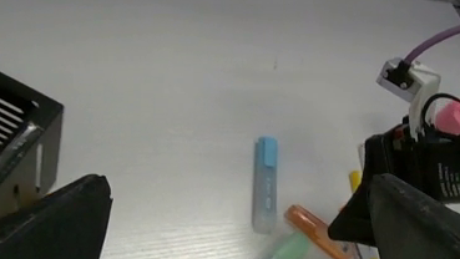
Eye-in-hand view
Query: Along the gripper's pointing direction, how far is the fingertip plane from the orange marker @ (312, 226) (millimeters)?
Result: ~173 millimeters.
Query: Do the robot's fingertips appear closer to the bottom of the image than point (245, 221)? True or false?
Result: False.
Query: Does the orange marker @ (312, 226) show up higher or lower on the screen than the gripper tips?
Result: Lower.
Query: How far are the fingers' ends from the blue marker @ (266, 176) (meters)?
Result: ~0.398 meters.
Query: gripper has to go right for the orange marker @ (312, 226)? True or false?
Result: True.
